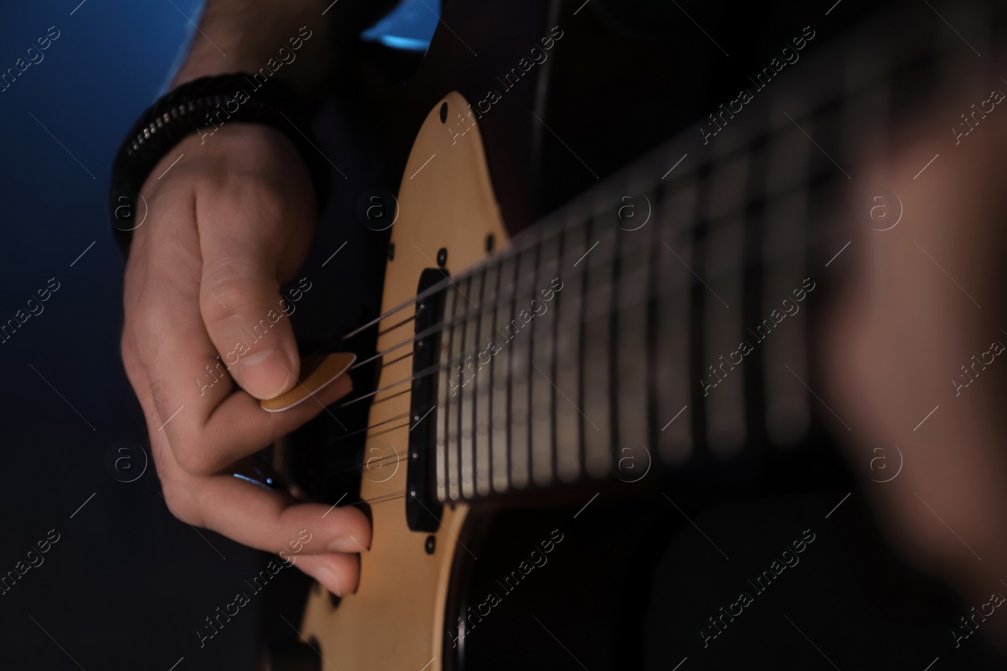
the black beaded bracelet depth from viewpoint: 267 millimeters
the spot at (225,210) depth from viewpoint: 236 millimeters
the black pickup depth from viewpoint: 193 millimeters
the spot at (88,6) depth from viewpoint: 361 millimeters
